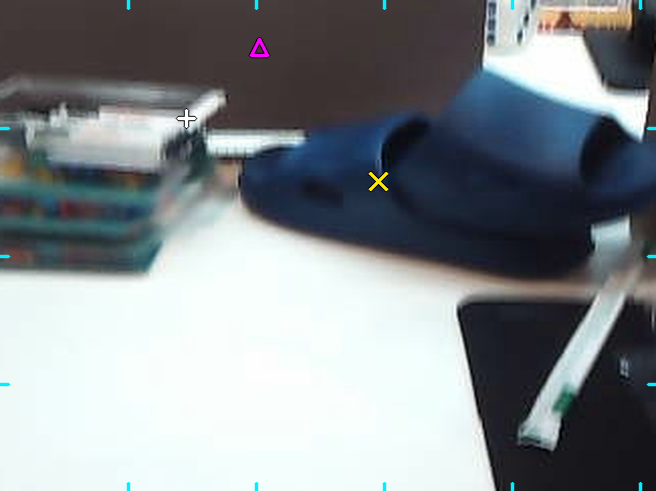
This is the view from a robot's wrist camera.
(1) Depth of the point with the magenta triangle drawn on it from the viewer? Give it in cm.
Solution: 77.4 cm
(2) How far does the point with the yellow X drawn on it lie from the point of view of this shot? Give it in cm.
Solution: 62.7 cm
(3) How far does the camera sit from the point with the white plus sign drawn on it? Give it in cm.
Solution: 64.6 cm
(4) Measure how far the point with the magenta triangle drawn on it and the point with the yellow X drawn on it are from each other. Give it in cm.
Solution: 21.4 cm
